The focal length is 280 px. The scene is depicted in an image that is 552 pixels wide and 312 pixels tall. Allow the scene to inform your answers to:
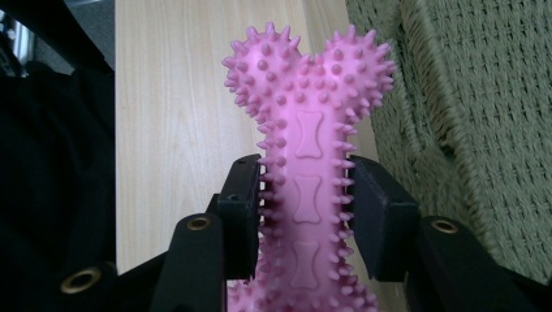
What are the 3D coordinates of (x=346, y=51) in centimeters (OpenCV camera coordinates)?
(2.0, -2.9, 7.9)

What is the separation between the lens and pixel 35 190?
1.007 ft

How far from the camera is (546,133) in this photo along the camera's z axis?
0.740 feet

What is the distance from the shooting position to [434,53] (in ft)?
0.823

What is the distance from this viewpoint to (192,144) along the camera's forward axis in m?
0.266

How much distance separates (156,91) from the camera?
28.4cm

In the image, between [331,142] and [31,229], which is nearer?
[331,142]

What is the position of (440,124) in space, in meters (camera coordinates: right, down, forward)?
(0.139, -0.027, 0.237)

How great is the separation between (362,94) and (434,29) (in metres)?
0.235

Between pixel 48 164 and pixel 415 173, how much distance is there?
15.07 inches

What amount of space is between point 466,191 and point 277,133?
0.190 meters

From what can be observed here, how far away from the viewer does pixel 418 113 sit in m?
0.241

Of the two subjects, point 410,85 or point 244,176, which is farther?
point 410,85

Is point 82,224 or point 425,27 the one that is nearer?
point 425,27

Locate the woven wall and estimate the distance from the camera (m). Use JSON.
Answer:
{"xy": [469, 117], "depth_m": 0.236}

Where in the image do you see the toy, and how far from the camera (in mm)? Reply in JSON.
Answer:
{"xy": [306, 161], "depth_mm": 78}

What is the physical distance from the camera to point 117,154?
0.274 metres

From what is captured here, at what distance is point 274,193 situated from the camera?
79mm

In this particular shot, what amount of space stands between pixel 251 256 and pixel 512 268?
23.6cm
